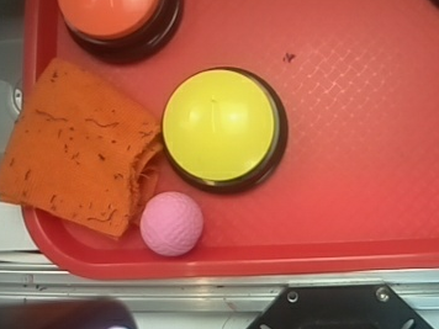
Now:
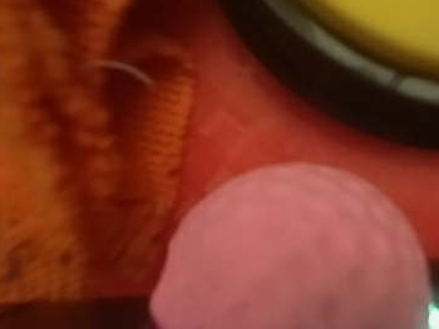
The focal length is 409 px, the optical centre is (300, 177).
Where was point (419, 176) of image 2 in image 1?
[216, 201]
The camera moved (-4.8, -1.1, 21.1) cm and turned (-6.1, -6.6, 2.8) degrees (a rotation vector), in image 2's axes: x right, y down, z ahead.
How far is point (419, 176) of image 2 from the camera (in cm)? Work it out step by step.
Same point in image 1: (216, 201)
Lens distortion: small
With the camera's turn undone = (216, 201) rotated by (6.1, 6.6, -2.8) degrees = (264, 160)
Parallax in x = 264 - 419 = -155 px
Pixels from centre = 264 - 300 = -36 px
Depth = (focal length × move right - pixels from centre × move ahead) / parallax = (409 × (-4.8) - (-36) × 21.1) / (-155) = (-1963.2 - (-759.6)) / (-155) = -1203.6 / (-155) = 7.8 cm
